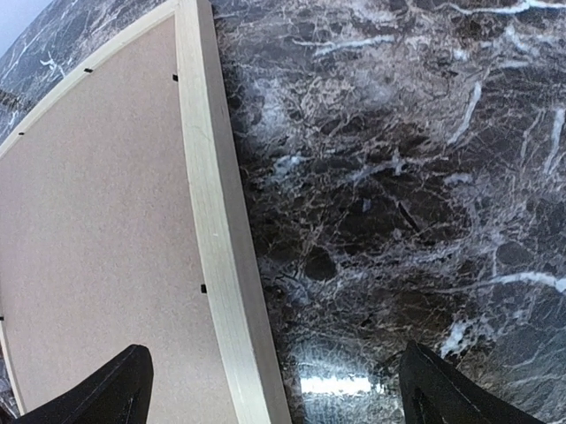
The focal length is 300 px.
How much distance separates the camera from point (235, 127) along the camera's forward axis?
172 millimetres

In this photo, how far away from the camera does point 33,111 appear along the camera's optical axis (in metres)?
0.23

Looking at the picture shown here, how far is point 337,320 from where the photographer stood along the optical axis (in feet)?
0.46

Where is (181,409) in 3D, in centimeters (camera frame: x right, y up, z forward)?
(-5.5, -11.5, 14.6)

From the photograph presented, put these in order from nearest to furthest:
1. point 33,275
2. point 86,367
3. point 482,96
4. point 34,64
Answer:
point 482,96
point 86,367
point 33,275
point 34,64

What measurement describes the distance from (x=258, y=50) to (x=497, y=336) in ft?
0.69

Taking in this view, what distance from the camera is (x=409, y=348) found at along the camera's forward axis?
0.09 m

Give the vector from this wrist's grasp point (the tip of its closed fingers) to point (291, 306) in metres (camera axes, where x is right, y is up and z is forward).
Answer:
(0.008, 0.004, 0.056)

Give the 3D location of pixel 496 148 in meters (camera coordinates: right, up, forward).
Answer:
(0.111, 0.032, 0.121)

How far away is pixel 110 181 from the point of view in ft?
0.58

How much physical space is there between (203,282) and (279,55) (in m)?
0.14

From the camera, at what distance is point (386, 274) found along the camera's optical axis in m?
0.14

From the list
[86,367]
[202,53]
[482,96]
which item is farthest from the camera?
[86,367]

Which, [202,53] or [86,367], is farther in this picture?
[86,367]

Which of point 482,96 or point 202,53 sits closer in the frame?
point 482,96

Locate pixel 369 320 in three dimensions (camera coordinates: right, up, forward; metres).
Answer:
(0.046, -0.052, 0.136)

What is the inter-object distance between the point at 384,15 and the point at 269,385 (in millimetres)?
214

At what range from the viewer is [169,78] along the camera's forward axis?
16.9cm

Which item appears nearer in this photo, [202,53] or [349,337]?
[349,337]

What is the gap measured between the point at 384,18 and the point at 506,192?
12.0 cm

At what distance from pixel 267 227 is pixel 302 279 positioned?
1.28 inches

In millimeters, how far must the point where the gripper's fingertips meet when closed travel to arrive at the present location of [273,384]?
53

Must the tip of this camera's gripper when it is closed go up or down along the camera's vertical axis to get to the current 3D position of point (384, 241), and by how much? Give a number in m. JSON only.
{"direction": "up", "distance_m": 0.038}

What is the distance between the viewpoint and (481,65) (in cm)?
12.6

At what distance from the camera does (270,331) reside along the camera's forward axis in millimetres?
146

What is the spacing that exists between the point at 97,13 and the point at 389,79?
33.4 cm

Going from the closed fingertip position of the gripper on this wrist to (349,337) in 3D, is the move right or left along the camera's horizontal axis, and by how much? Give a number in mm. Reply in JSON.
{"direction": "right", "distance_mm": 37}
